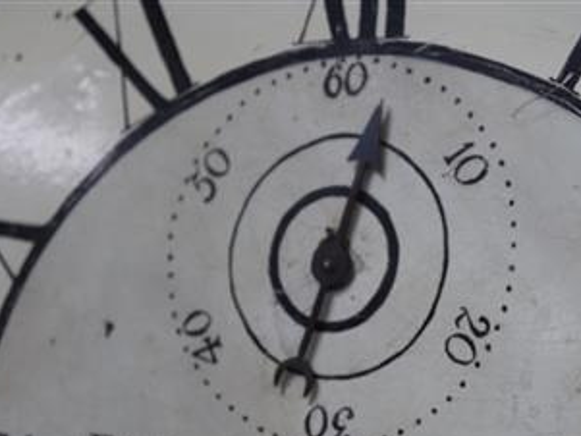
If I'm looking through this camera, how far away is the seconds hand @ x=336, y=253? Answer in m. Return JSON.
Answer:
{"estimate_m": 0.426}
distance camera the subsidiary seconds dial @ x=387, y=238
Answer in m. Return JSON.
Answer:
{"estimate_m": 0.425}
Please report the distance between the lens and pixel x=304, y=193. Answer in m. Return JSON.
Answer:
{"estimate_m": 0.434}
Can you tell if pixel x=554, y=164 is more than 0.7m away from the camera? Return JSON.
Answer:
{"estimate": false}
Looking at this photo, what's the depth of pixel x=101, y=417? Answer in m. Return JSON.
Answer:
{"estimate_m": 0.455}
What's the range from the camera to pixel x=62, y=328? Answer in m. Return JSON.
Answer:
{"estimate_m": 0.462}
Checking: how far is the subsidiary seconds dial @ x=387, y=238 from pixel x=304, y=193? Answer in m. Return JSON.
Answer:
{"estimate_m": 0.020}
